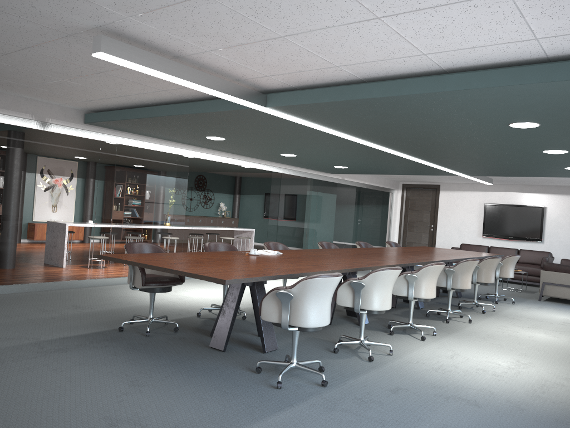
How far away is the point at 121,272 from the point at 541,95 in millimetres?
5452

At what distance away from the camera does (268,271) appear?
3552mm

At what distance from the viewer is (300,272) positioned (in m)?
3.66

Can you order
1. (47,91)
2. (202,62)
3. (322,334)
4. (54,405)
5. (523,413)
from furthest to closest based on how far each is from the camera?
(47,91) > (322,334) > (202,62) > (523,413) > (54,405)

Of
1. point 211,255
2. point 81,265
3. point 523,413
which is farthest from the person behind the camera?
point 81,265

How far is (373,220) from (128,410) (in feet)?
33.9

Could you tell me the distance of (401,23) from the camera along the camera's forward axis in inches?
104

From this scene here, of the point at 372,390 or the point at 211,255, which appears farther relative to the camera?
the point at 211,255

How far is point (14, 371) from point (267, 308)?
1653mm

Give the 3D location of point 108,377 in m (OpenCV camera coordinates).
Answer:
(-1.13, 1.05, 3.17)

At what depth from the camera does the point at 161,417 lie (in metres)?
2.64

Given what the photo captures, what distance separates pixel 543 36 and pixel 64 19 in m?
2.75

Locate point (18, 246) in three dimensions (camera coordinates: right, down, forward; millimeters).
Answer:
(-3026, 364, 5608)

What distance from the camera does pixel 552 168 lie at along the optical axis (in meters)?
6.85

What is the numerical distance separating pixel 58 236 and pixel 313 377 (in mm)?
3953

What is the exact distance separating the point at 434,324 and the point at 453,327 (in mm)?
210

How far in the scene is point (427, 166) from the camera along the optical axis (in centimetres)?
787

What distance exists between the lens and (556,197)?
11067 mm

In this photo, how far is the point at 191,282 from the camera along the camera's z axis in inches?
289

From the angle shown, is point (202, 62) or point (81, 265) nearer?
point (202, 62)

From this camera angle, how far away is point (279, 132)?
5557 mm

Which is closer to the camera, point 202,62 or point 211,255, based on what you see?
point 202,62

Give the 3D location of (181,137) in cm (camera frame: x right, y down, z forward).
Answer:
(-139, -102, 664)
